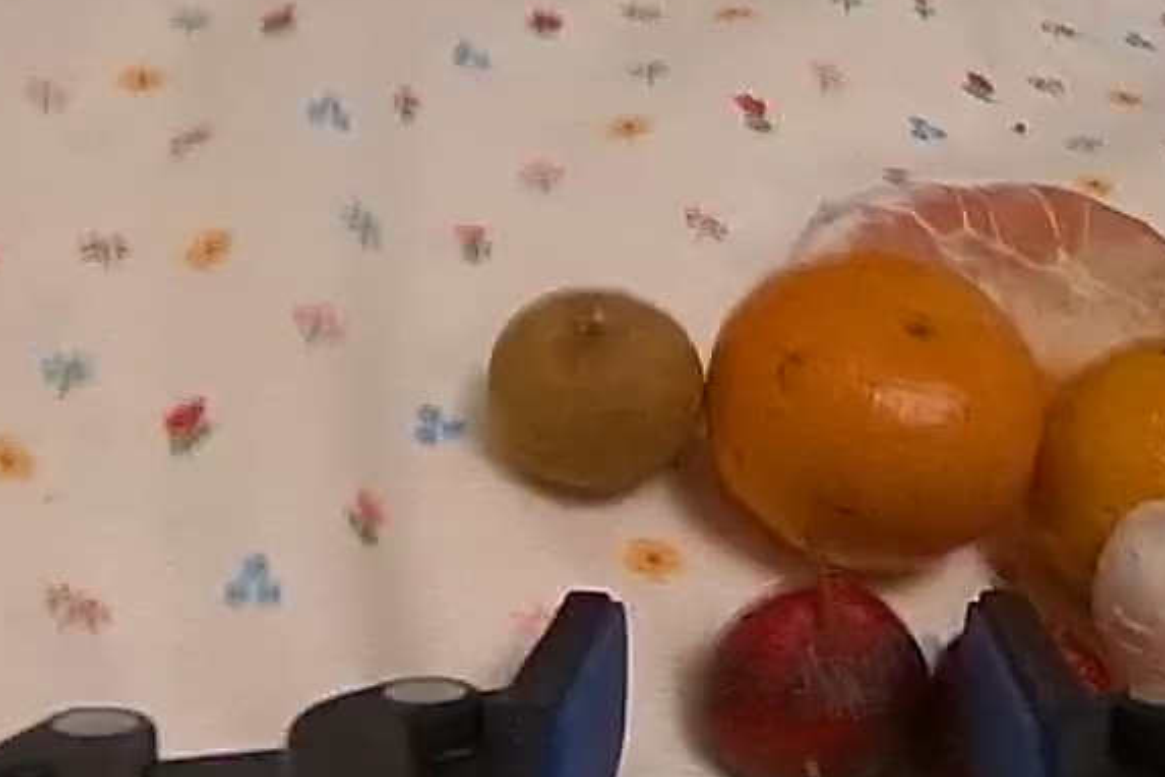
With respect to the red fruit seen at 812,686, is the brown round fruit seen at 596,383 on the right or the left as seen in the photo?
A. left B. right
A. left
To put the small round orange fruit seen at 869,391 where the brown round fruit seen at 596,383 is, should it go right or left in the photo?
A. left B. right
A. left
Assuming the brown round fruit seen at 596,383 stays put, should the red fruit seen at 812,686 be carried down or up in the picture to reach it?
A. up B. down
A. up
